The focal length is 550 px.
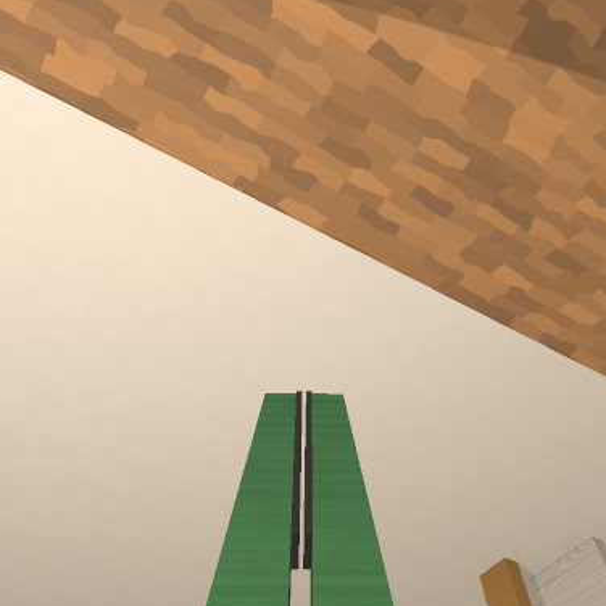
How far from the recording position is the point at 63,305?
4.767 ft

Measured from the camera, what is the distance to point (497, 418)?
1.698 m

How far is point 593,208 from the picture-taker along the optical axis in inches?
11.38

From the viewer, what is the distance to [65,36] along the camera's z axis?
24.2 centimetres

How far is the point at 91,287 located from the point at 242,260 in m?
0.401

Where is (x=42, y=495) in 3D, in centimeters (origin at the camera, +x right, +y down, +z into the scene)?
(-88.6, 65.3, 192.9)

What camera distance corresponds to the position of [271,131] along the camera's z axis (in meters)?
0.266

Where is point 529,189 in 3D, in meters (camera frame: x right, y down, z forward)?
(0.120, -0.061, 0.283)

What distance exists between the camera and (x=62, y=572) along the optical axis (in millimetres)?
2218

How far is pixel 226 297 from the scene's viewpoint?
56.44 inches

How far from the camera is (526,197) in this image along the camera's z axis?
0.286m

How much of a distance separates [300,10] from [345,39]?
0.023m

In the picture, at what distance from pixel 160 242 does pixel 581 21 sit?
1200 mm

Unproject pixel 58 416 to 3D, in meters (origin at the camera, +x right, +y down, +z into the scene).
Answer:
(-0.738, 0.341, 1.700)

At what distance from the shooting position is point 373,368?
157.8cm
